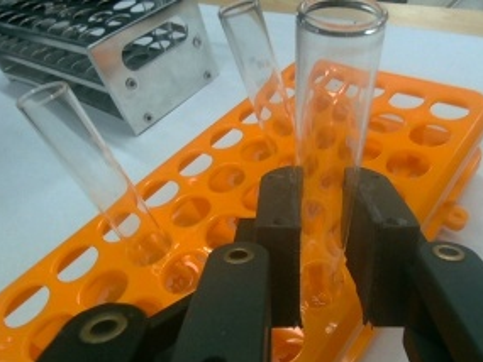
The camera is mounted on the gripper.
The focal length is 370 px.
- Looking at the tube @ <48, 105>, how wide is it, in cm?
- 1.4 cm
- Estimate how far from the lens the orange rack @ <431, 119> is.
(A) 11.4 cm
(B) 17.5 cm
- B
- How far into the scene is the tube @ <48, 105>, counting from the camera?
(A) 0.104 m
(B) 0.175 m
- A
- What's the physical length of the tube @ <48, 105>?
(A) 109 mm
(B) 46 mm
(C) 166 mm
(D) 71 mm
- D
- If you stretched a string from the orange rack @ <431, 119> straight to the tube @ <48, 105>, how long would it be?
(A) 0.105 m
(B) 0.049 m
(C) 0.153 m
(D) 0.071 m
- C
